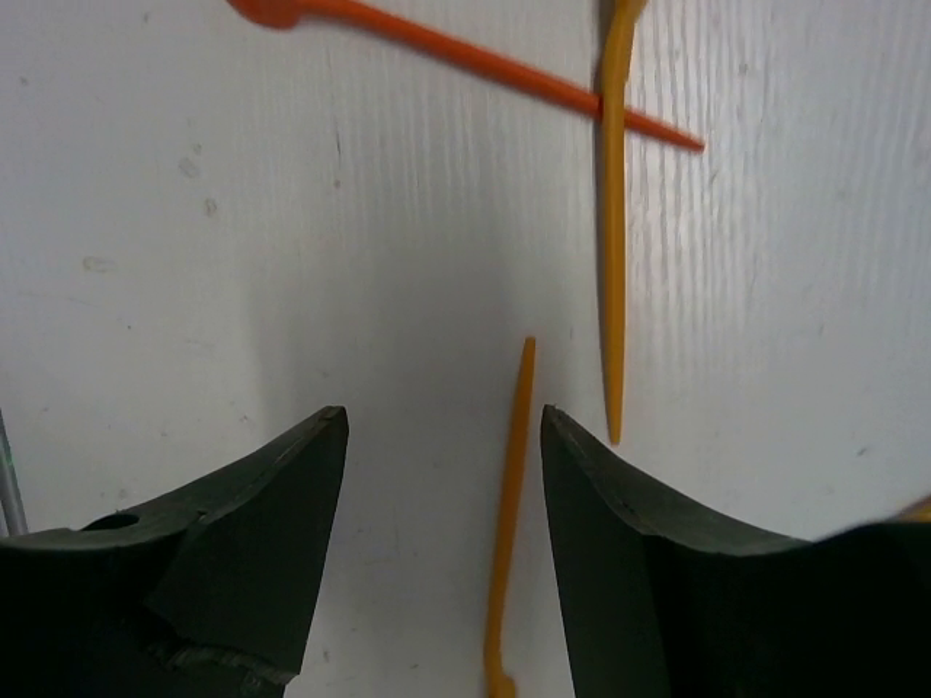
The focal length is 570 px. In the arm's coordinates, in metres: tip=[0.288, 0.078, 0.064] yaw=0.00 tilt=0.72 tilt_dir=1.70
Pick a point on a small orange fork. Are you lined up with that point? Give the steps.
Small orange fork: pixel (509, 509)
Where the gripper would land if lowered straight down: (464, 379)
Error right in the image: about 0.017 m
Error up in the image: about -0.048 m
Image right, in the arm's axes = (cos(yaw), sin(yaw)) = (cos(0.00), sin(0.00)) = (1.000, 0.000)
Image up, in the arm's axes = (-sin(yaw), cos(yaw)) = (0.000, 1.000)
Move = error right * image right + error up * image up = 0.017 * (1.000, 0.000) + (-0.048) * (0.000, 1.000) = (0.017, -0.048) m
New position = tip + move = (0.288, 0.078) + (0.017, -0.048) = (0.305, 0.030) m
Length of the move = sqrt(0.017^2 + (-0.048)^2) = 0.051 m
Lined up (within 0.02 m)? 0.051 >= 0.02, so no
